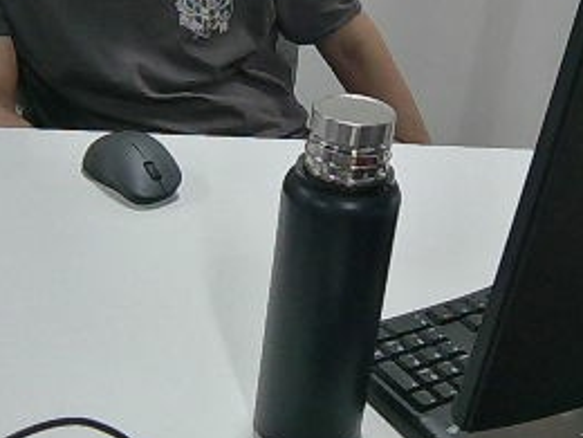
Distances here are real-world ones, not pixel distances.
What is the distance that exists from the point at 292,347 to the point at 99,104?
0.715m

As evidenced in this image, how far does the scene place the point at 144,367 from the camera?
2.392 feet

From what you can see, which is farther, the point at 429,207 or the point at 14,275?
the point at 429,207

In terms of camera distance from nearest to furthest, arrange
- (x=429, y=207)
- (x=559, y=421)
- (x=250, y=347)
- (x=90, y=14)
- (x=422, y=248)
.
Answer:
(x=559, y=421) < (x=250, y=347) < (x=422, y=248) < (x=429, y=207) < (x=90, y=14)

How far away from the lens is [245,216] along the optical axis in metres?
0.932

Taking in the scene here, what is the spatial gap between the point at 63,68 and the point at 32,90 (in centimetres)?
6.6

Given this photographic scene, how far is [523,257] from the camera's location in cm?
43.4

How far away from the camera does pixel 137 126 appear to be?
1.284 m

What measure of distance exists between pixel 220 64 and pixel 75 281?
54.7 centimetres

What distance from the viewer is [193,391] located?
27.96 inches

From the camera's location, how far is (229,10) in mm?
1283

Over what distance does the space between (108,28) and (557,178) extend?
91.8 centimetres

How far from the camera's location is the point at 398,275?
2.857 ft

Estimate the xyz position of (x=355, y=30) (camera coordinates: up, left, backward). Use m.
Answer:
(0.252, -0.085, -1.375)

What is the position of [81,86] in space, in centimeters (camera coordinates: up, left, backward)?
(15.9, 25.1, -126.5)

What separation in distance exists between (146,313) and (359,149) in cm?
27.4

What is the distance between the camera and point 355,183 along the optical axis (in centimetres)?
58.5

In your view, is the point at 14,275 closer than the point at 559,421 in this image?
No

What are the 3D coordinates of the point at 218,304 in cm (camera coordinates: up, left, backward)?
(-6.5, 5.5, -80.5)

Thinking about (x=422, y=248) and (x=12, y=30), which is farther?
(x=12, y=30)

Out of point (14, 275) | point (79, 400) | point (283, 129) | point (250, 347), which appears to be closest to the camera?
point (79, 400)

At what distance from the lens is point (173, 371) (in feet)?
2.387

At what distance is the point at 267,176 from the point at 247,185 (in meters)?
0.032
